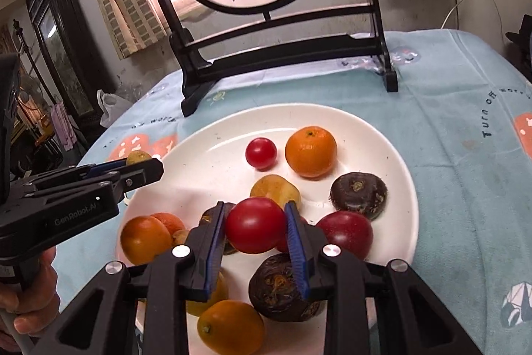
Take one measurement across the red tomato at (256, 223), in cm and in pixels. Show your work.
Actual size ≈ 2.9 cm
Edge pixels: (256, 196), (256, 254)
Size in pixels = 254 - 196 = 58 px
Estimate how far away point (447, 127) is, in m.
0.176
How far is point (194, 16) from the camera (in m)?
0.936
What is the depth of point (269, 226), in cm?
10.5
